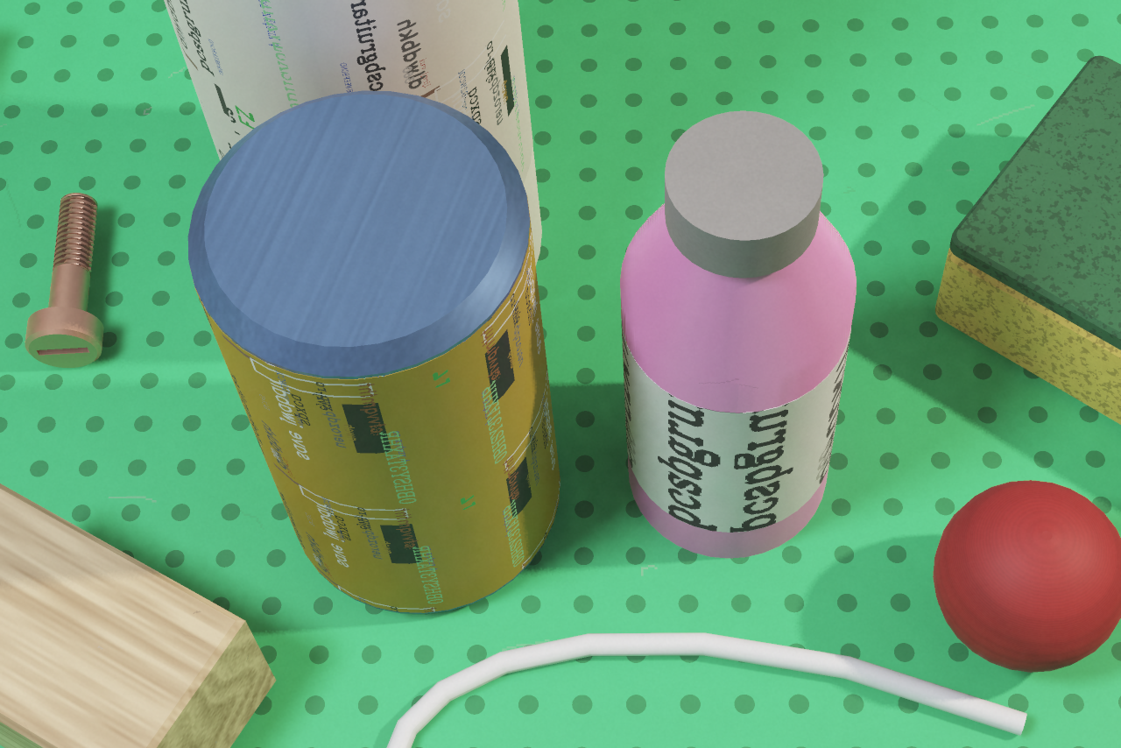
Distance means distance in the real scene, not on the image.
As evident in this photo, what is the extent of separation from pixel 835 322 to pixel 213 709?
0.160m

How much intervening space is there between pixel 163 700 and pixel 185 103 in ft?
0.639

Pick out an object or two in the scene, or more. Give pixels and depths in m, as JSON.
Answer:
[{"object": "can", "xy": [386, 342], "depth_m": 0.347}, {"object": "bolt", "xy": [69, 291], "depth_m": 0.485}]

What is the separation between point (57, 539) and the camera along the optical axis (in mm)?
423

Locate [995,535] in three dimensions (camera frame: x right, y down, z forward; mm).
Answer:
(94, 35, 411)

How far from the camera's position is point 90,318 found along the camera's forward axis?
18.91 inches

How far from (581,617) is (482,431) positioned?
0.272 feet

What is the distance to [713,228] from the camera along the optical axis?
1.161 feet

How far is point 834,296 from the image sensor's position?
1.248 feet

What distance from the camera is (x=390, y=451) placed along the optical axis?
14.77 inches

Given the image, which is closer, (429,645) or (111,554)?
(111,554)

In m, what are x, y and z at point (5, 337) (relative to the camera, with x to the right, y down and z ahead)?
(-0.145, -0.009, 0.496)

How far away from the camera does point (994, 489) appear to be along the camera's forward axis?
42.4cm

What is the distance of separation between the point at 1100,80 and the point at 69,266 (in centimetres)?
26.6

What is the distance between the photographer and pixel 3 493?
42.9 centimetres

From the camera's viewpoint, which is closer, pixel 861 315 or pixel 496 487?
pixel 496 487

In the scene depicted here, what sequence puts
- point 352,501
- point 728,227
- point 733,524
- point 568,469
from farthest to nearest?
point 568,469, point 733,524, point 352,501, point 728,227

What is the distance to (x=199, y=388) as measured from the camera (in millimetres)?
486
